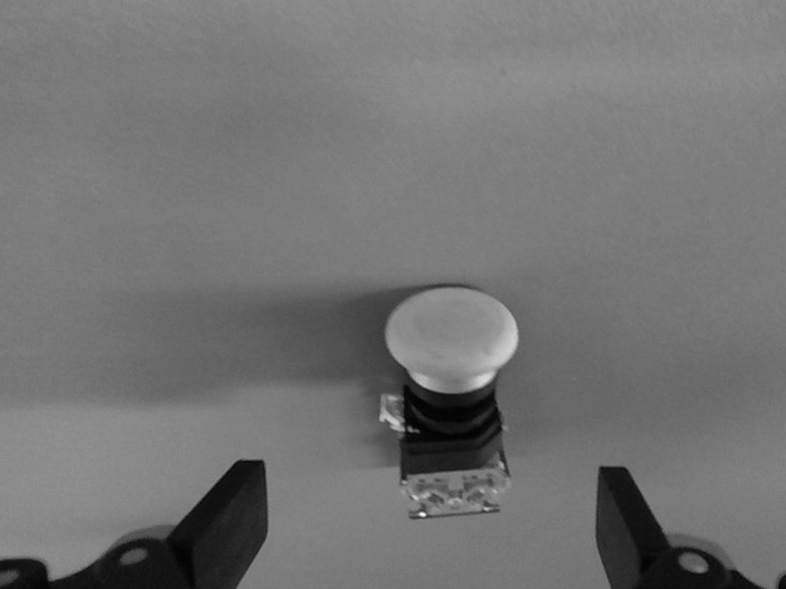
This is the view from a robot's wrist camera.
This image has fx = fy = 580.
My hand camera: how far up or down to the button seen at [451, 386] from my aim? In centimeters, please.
3.1cm up
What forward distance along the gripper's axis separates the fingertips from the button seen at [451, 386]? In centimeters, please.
0.5cm
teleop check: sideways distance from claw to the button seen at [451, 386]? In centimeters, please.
0.5cm right
